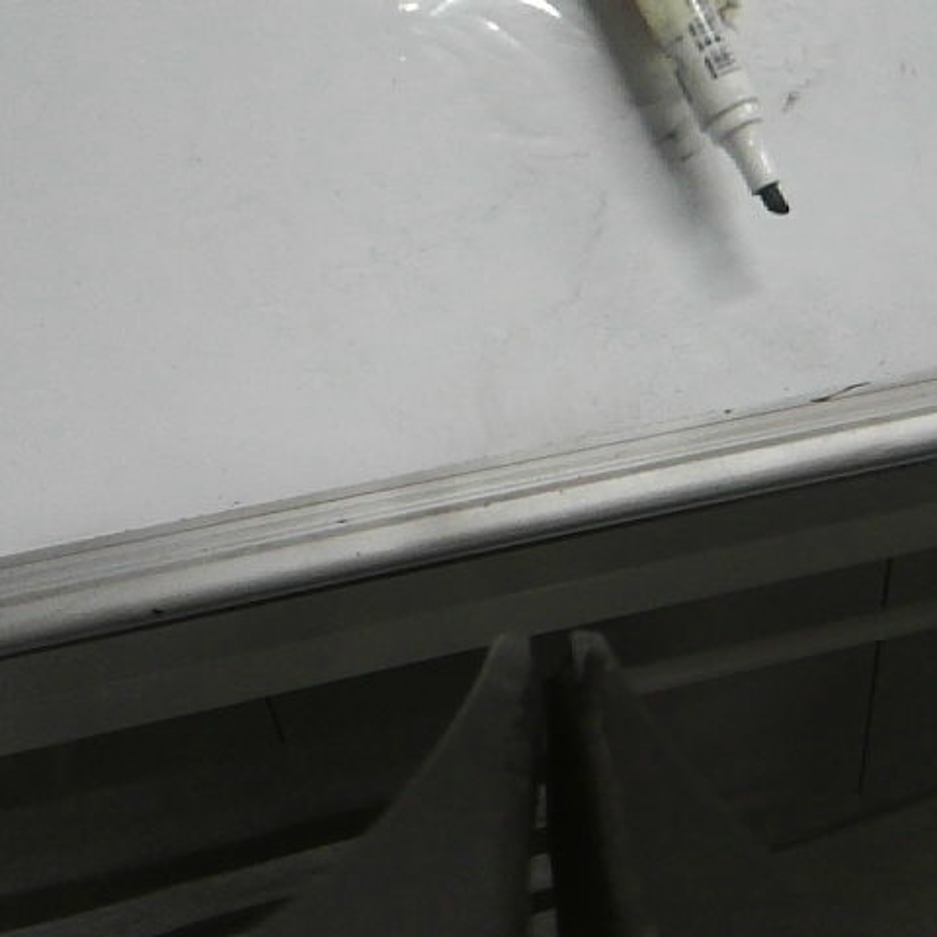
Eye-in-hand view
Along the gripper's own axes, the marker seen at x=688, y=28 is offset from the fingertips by one inch to the right, three inches up and six inches forward.
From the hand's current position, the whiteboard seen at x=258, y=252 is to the left.
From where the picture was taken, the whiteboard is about nine inches away.
